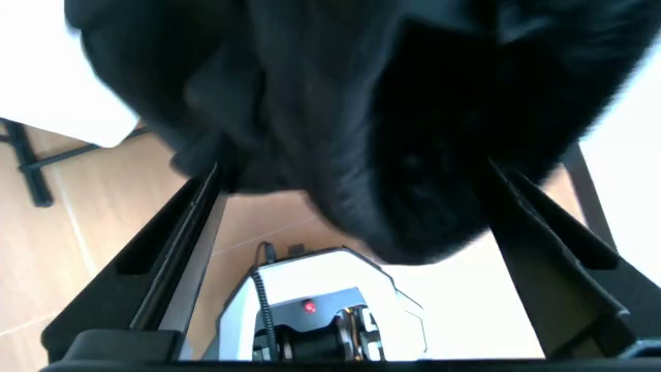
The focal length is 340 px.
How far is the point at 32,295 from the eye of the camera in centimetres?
97.1

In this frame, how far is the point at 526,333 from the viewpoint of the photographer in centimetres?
118.8

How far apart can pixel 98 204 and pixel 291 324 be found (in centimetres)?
69.6

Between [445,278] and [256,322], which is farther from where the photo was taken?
[445,278]

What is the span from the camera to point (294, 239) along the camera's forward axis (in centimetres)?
109.8

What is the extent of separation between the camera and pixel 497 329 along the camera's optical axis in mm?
1168

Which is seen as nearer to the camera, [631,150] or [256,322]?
[256,322]

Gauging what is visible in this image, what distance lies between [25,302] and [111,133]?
66.3 centimetres

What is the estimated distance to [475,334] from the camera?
45.31 inches

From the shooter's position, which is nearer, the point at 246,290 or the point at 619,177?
the point at 246,290

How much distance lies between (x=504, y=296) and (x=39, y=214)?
1.528 m

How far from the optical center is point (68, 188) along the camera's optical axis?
1019 mm

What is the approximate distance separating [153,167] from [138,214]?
150mm

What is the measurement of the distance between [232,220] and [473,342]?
90.7 cm

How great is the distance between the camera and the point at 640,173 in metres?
1.032

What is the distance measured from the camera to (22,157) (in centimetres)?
98.9

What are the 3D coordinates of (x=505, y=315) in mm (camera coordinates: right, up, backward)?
(625, -455, -1179)

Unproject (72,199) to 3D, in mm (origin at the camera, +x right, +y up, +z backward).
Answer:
(-774, -42, -1019)

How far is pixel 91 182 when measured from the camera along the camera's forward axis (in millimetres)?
1026

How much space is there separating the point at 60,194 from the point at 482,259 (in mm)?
1390

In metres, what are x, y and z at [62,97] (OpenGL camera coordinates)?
(-0.414, 0.139, -0.523)
